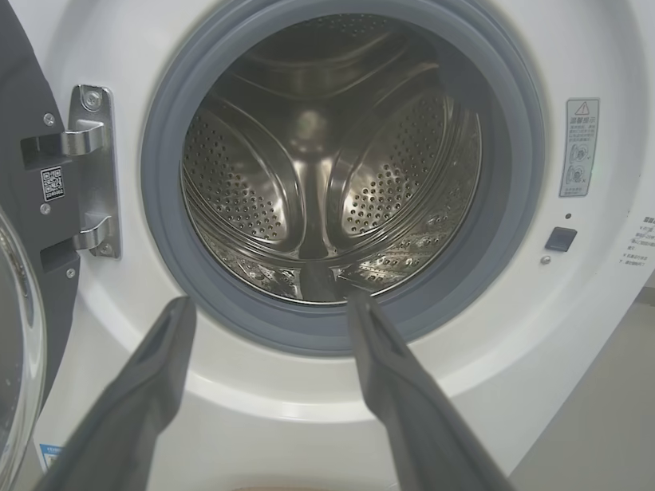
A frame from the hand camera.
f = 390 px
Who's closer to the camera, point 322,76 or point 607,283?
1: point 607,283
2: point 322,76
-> 1: point 607,283
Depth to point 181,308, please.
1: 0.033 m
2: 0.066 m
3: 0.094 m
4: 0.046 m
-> 3: 0.094 m
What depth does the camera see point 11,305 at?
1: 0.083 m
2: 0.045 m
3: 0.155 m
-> 3: 0.155 m
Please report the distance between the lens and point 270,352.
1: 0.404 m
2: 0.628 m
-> 1: 0.404 m
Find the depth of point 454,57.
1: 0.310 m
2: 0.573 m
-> 1: 0.310 m
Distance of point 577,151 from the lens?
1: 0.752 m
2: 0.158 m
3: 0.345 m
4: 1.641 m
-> 3: 0.345 m
